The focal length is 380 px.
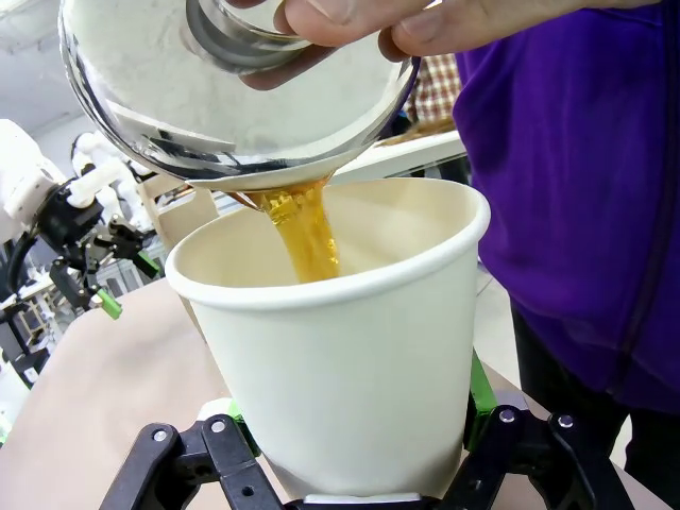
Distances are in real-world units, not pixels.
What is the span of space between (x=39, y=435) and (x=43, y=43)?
10.987ft

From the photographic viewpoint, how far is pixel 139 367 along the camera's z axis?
474mm

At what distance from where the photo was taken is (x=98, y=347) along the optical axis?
1.870 ft

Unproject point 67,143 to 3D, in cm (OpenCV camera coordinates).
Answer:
(-441.9, -194.2, 498.2)

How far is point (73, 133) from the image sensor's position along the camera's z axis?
196.86 inches

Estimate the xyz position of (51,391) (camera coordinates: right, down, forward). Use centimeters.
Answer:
(-45.5, 20.2, 46.7)

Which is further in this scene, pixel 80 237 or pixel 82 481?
pixel 80 237

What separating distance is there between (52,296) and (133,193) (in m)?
1.018

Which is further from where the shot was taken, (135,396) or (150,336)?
(150,336)

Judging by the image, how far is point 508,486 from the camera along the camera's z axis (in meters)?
0.197

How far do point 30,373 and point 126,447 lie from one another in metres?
2.080

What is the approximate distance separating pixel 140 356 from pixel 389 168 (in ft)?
4.276

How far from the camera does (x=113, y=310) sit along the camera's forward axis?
16.03 inches

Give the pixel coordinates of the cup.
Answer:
[350,351]

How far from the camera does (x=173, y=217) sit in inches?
19.42

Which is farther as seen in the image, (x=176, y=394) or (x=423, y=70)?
(x=423, y=70)

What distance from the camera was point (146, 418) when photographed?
1.193ft

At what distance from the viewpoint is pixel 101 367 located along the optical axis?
1.643 ft

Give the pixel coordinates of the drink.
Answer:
(306, 230)
